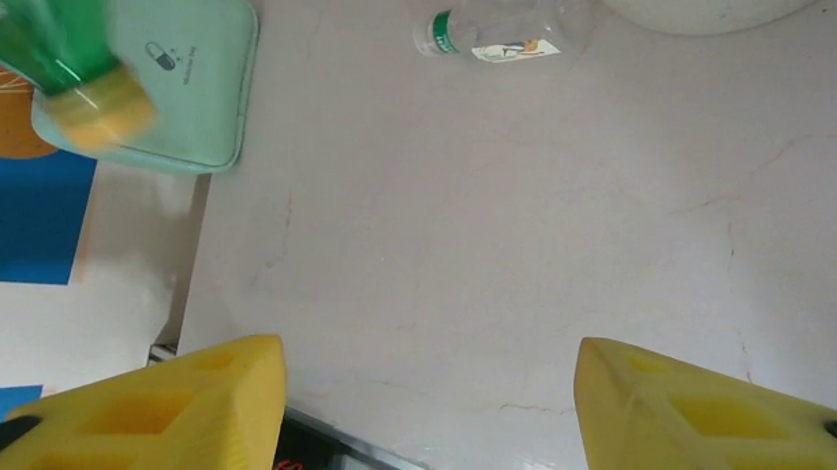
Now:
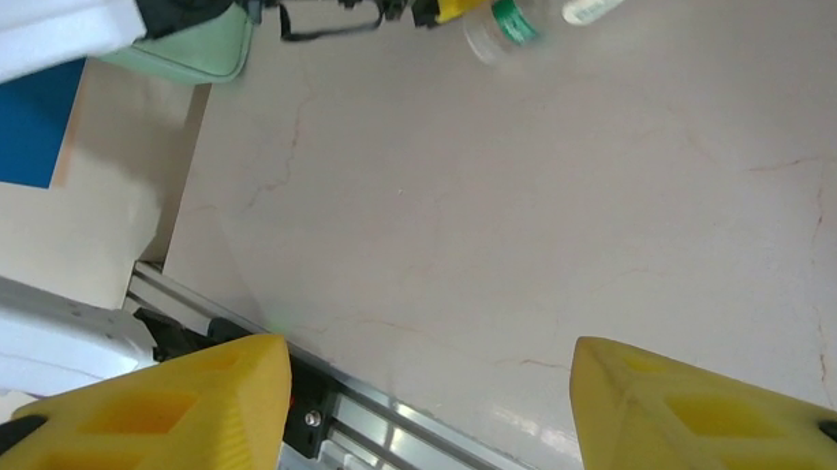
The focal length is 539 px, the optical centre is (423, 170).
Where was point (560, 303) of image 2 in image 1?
[528, 349]
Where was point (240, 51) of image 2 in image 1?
[235, 142]
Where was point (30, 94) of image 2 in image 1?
[48, 201]
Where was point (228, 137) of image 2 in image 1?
[229, 221]
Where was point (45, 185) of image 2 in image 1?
[65, 282]
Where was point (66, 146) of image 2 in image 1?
[82, 245]
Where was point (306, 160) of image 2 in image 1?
[299, 237]
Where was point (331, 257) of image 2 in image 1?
[327, 325]
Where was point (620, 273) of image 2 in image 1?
[576, 316]
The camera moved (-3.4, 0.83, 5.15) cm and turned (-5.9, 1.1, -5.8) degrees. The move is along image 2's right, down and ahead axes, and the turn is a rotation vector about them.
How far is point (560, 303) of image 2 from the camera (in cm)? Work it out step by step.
Same point in image 1: (528, 349)
Lens distortion: small
Corrected for the turn = (528, 349) rotated by (5.9, -1.1, 5.8) degrees = (499, 298)
Disparity in x = 499 - 560 = -61 px
Pixels from centre = 499 - 423 = 76 px
Depth = (focal length × move right - pixels from centre × move ahead) / disparity = (539 × (-3.4) - 76 × 5.15) / (-61) = (-1832.6 - 391.4) / (-61) = -2224 / (-61) = 36.5 cm
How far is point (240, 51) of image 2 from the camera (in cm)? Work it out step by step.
Same point in image 1: (235, 142)
Lens distortion: small
Corrected for the turn = (235, 142) rotated by (5.9, -1.1, 5.8) degrees = (228, 66)
Disparity in y = 66 - 51 = 15 px
Pixels from centre = 66 - 170 = -104 px
Depth = (focal length × move down - pixels from centre × move ahead) / disparity = (539 × 0.83 - (-104) × 5.15) / 15 = (447.37 - (-535.6)) / 15 = 982.97 / 15 = 65.5 cm
